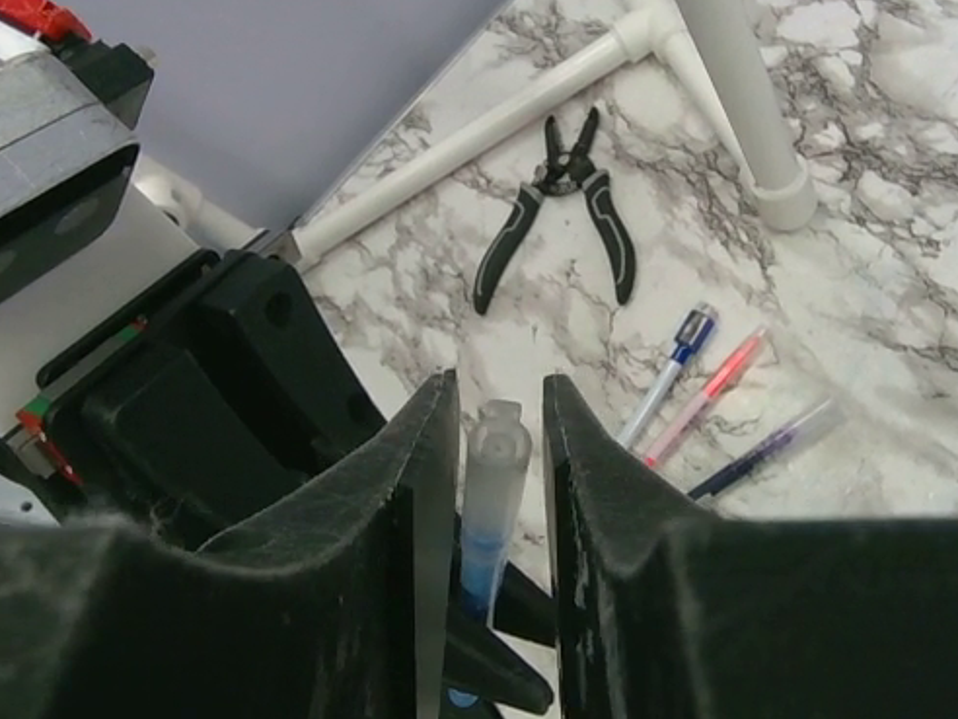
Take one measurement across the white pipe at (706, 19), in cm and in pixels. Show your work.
Real span ≈ 2.4 cm
Edge pixels: (687, 28), (741, 5)
Apparent span = sqrt((741 - 687)^2 + (28 - 5)^2) = 59 px
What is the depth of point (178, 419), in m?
0.154
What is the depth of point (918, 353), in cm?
40.2
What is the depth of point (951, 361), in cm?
39.3
